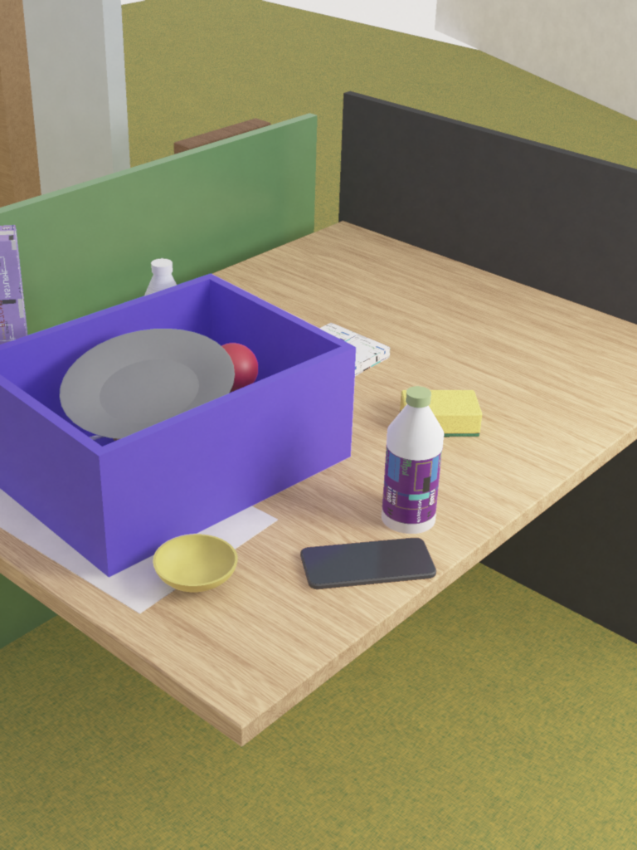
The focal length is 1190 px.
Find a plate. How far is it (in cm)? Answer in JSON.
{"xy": [144, 380], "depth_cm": 154.4}
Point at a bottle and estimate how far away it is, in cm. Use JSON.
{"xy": [412, 466], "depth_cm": 143.8}
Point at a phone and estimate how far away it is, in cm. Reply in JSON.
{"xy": [367, 563], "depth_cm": 142.4}
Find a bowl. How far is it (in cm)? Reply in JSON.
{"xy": [195, 562], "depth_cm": 142.1}
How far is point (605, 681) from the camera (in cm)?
219.2
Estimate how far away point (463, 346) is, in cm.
192.9
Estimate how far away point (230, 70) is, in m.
5.703
